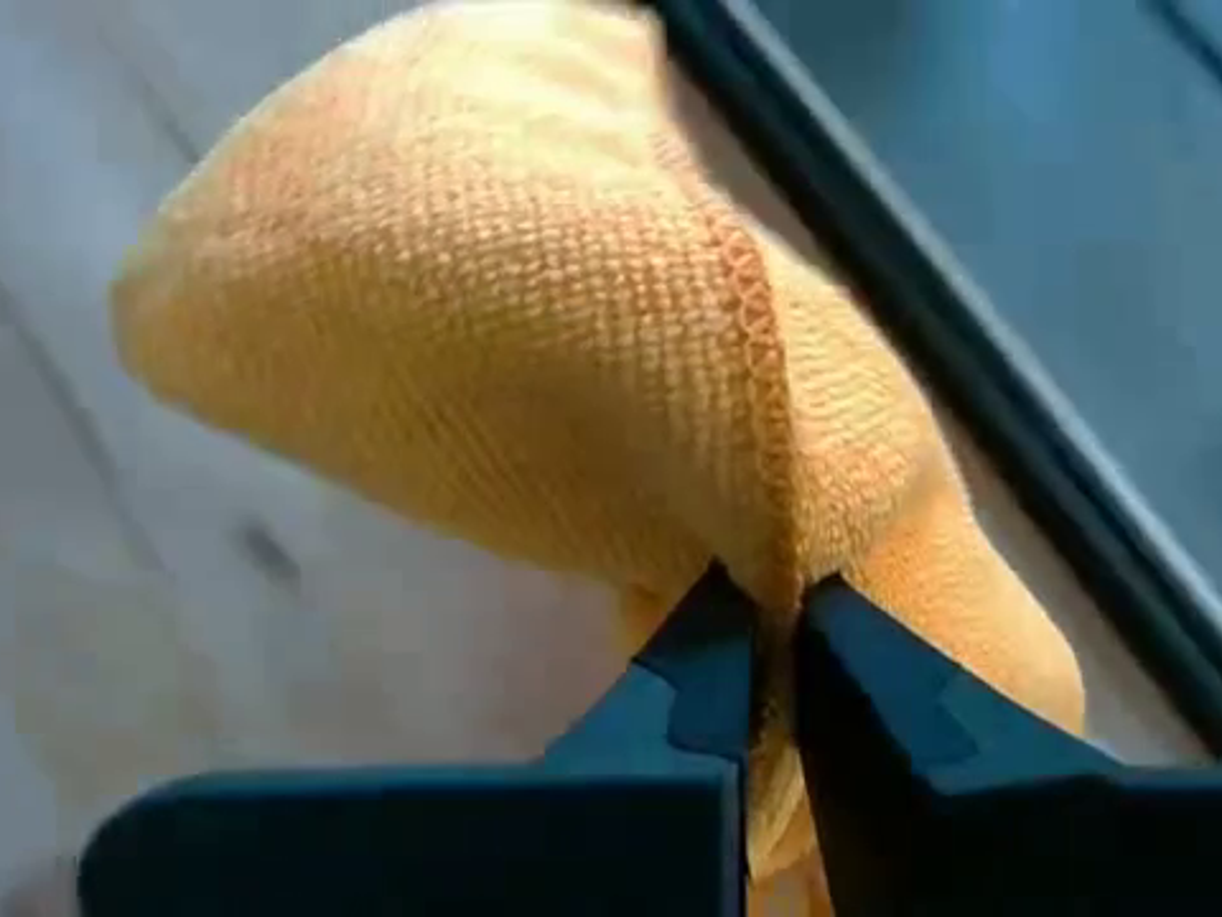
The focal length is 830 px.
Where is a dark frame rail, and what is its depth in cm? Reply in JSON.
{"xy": [963, 357], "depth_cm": 27.9}
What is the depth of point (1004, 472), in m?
0.285
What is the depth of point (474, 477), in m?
0.109
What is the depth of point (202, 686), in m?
0.220
